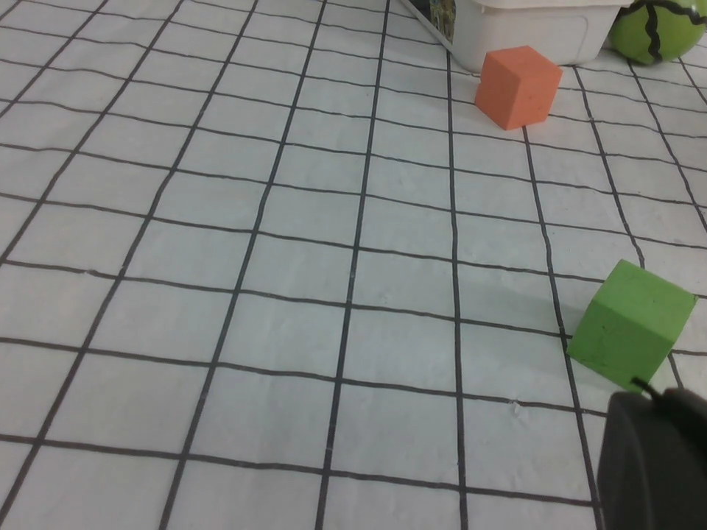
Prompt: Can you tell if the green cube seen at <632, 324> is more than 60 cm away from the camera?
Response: no

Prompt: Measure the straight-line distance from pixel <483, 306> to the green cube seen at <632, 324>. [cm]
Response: A straight line from pixel <483, 306> to the green cube seen at <632, 324> would be 6.9 cm long.

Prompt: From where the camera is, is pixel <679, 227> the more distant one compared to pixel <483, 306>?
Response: yes

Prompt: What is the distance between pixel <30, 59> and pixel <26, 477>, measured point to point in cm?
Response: The direct distance between pixel <30, 59> and pixel <26, 477> works out to 29.3 cm.

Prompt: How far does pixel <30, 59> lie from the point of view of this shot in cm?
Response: Seen from the camera, pixel <30, 59> lies at a depth of 42.2 cm.

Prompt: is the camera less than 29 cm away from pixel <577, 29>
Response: no

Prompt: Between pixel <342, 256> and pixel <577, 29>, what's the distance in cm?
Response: The actual distance between pixel <342, 256> and pixel <577, 29> is close to 28.7 cm.

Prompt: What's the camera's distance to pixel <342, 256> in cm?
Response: The camera depth at pixel <342, 256> is 32.1 cm.

